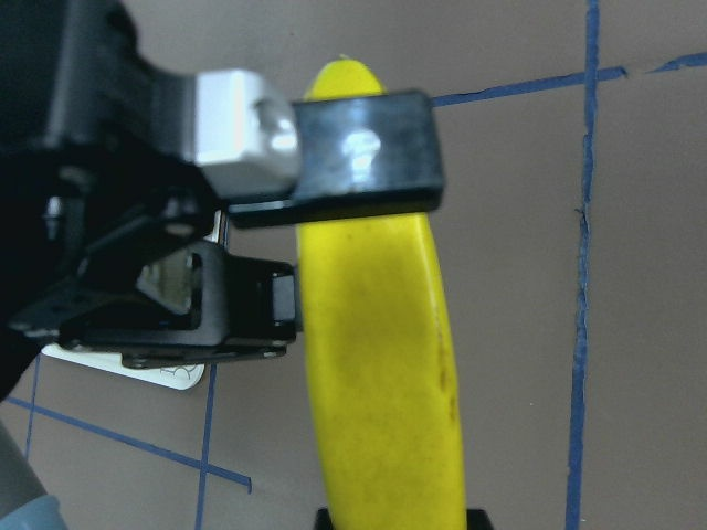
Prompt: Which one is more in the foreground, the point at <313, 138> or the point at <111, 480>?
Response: the point at <313, 138>

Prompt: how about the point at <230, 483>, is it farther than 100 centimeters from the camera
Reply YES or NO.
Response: NO

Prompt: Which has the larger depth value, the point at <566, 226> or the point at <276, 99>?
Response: the point at <566, 226>

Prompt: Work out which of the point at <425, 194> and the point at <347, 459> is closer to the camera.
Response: the point at <425, 194>

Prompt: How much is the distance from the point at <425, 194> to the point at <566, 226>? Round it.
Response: 35 centimeters

